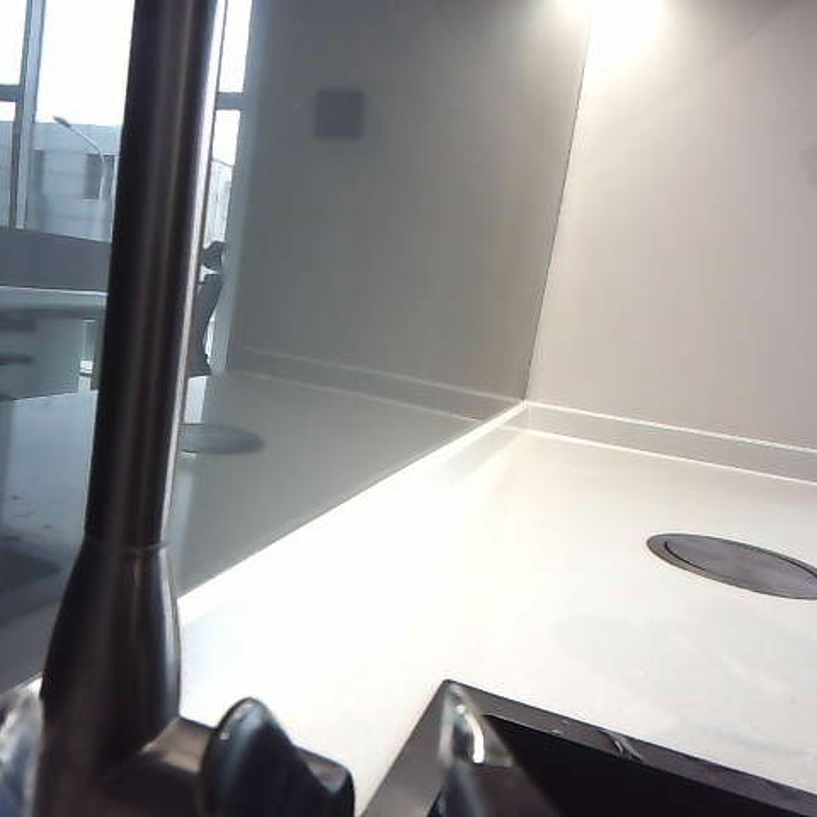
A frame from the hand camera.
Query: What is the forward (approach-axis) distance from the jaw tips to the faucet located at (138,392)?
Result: approximately 109 millimetres
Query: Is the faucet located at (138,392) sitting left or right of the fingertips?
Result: left
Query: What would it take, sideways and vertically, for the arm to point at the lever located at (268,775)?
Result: right: 0 millimetres, down: 53 millimetres
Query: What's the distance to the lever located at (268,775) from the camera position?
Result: approximately 147 millimetres
